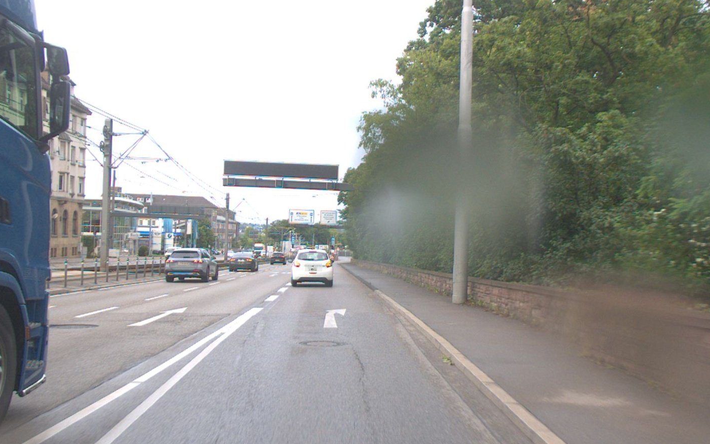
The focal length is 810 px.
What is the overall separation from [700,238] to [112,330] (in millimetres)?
9323

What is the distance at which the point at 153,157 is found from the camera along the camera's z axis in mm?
44713

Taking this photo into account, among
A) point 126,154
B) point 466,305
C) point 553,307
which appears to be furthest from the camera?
point 126,154

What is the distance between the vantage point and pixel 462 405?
763cm

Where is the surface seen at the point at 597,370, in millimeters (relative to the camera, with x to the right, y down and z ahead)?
(2794, 1633, 9322)

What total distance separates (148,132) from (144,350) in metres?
34.2

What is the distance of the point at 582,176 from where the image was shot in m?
19.5

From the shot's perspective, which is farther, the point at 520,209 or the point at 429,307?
the point at 520,209

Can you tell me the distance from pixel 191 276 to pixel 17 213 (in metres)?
30.4

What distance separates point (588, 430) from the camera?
6.31 m

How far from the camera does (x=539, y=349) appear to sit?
438 inches

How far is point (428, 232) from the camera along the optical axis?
35.1m

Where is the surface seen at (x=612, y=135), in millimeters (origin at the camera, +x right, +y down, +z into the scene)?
(7077, -2265, 22369)

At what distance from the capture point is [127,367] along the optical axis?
9.60 metres

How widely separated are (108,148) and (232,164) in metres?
11.0

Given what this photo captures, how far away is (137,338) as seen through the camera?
40.3ft

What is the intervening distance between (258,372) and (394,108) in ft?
106

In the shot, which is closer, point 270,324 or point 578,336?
point 578,336

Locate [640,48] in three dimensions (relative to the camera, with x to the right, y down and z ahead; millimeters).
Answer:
(7906, -4579, 22516)

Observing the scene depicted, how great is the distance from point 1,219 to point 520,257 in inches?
601

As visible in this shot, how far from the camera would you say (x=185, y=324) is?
14780mm

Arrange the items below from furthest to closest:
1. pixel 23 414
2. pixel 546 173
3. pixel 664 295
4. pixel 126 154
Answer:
pixel 126 154 > pixel 546 173 > pixel 664 295 > pixel 23 414

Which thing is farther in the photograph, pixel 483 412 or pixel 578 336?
pixel 578 336
